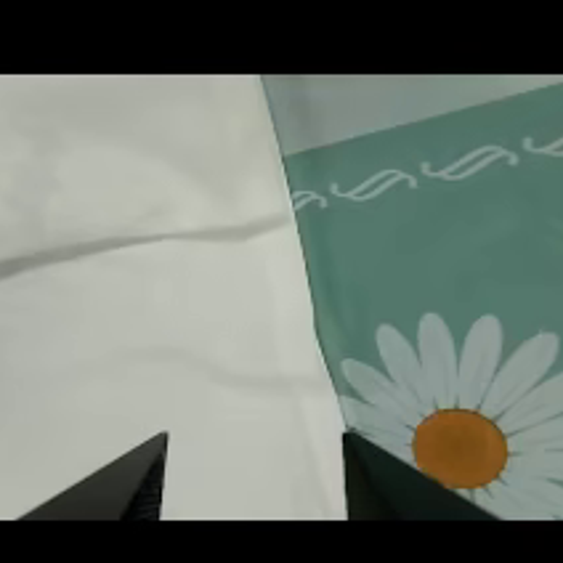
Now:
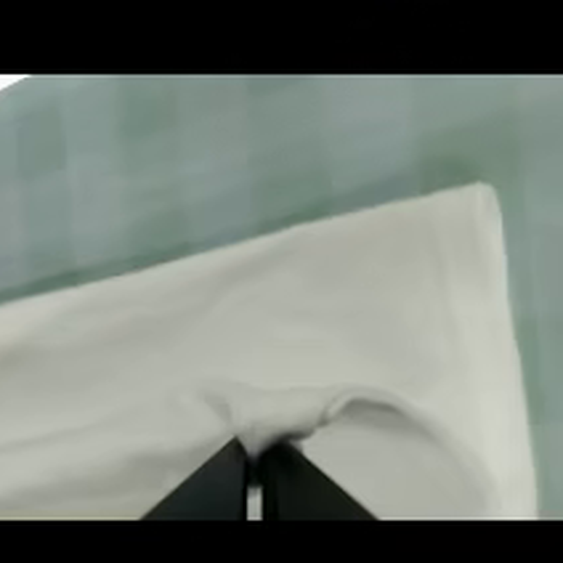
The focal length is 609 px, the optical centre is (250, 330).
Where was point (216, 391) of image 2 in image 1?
out of view
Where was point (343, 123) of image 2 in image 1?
out of view
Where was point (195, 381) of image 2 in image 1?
out of view
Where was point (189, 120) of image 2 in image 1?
out of view
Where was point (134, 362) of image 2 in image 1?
out of view
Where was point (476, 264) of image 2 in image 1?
out of view
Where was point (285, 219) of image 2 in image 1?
out of view
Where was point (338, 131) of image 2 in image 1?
out of view
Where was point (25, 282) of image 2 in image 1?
out of view
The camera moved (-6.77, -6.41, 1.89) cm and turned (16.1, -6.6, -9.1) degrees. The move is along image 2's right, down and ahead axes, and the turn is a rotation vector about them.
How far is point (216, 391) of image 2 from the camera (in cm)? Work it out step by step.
Match in image 1: out of view, so can't triangulate
Depth by eye ≈ 29.9 cm
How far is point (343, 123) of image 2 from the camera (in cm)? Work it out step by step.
Match in image 1: out of view, so can't triangulate
Depth by eye ≈ 27.7 cm
